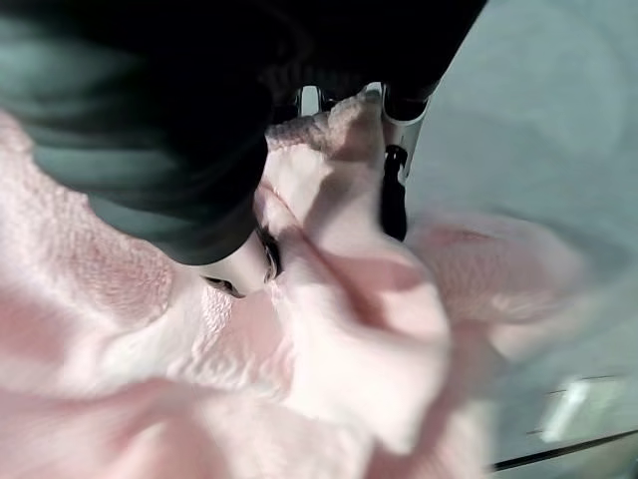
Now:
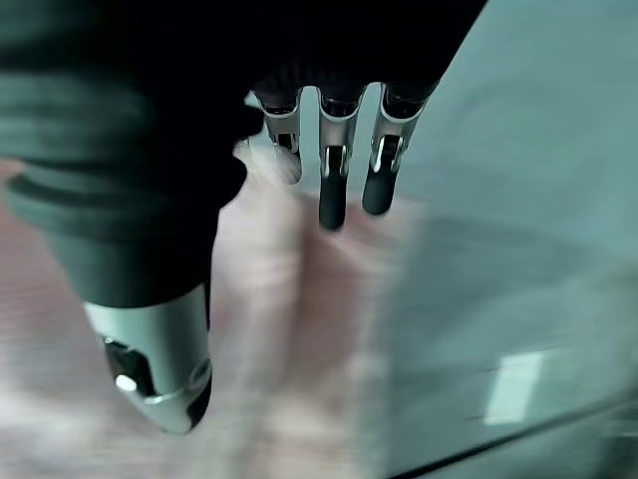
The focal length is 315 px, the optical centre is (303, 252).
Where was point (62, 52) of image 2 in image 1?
on the gripper
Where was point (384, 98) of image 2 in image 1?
on the gripper
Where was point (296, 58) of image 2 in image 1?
on the gripper
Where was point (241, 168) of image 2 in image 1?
on the gripper
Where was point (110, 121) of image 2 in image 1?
on the gripper
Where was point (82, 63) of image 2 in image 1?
on the gripper
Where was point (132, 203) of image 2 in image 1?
on the gripper
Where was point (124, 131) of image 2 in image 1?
on the gripper
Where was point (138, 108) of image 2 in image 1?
on the gripper
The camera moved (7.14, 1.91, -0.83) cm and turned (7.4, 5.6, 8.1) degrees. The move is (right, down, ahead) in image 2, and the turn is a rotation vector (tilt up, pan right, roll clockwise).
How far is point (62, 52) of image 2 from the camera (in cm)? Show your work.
Same point in image 1: it moves with the camera, so can't triangulate
Depth ≈ 4.0 cm
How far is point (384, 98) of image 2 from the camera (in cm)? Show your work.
Same point in image 1: it moves with the camera, so can't triangulate
Depth ≈ 12.5 cm
